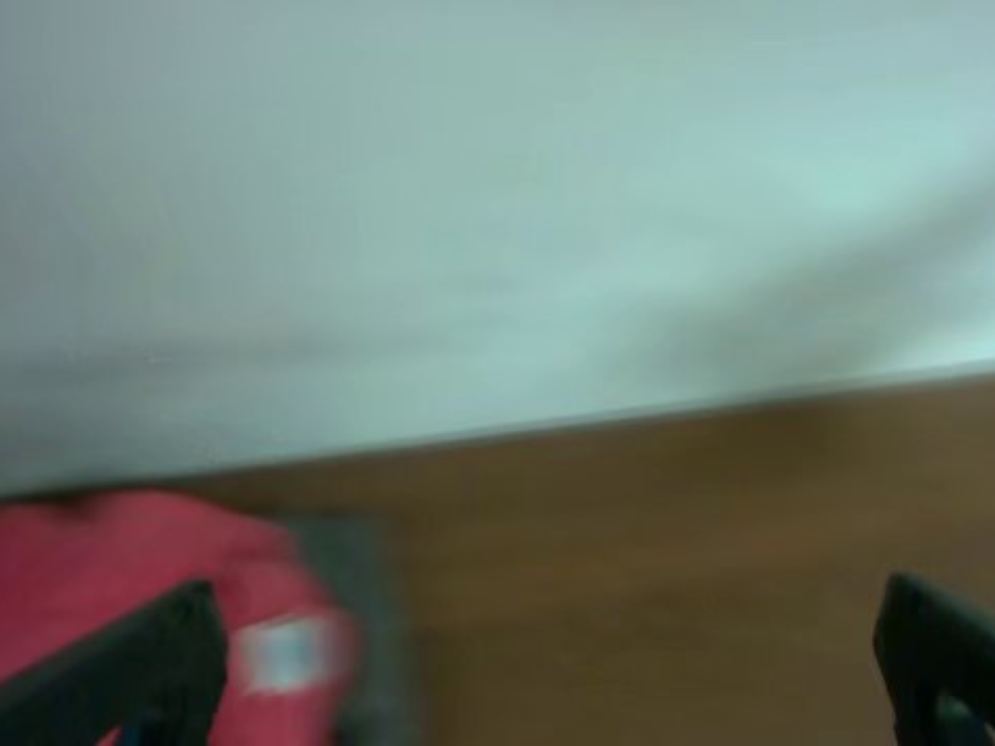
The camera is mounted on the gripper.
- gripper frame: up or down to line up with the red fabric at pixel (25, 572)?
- Down
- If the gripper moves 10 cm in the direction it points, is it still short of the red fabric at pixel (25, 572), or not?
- Yes
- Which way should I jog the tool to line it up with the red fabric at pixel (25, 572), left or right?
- Left
